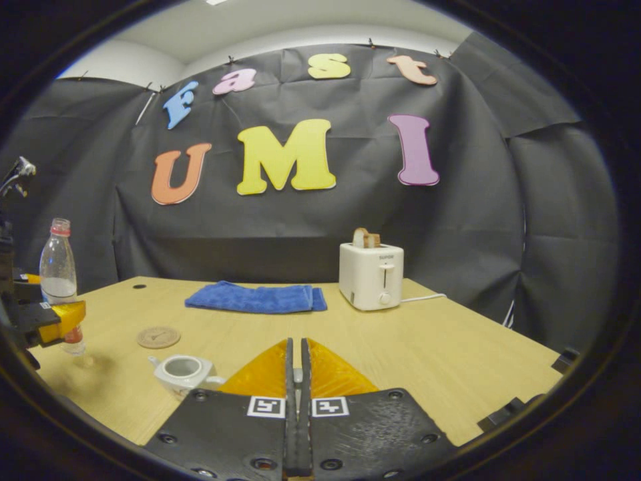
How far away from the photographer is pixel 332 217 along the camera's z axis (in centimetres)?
74.9

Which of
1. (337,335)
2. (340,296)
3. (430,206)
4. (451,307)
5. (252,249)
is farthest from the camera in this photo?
(252,249)

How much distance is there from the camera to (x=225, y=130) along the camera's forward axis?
2.663ft

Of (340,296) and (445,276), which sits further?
(445,276)

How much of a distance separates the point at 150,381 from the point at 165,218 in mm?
870

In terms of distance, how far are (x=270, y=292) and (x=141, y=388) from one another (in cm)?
46.2

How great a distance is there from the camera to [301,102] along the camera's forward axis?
2.504ft

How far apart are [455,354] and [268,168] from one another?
32.98 inches

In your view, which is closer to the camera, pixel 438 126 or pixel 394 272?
pixel 394 272

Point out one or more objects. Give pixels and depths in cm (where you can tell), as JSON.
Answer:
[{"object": "blue towel", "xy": [254, 297], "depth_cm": 56.2}, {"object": "wooden table", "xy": [437, 354], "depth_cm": 27.9}, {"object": "coaster", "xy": [159, 337], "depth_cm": 30.0}, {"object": "bottle", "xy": [58, 268]}, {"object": "teapot", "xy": [182, 369]}, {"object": "white toaster", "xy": [371, 274], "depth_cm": 49.8}]

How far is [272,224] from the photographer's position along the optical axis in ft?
2.539

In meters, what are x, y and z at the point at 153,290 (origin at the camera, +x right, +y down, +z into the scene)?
(-0.618, 0.198, 0.626)

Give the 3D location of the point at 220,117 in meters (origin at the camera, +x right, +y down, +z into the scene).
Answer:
(-0.447, -0.691, 0.818)

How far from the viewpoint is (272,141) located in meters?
0.772

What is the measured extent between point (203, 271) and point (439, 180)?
1.014 m

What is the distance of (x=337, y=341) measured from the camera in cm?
36.5

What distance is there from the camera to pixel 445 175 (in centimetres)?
67.7

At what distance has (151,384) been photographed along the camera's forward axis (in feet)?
0.532
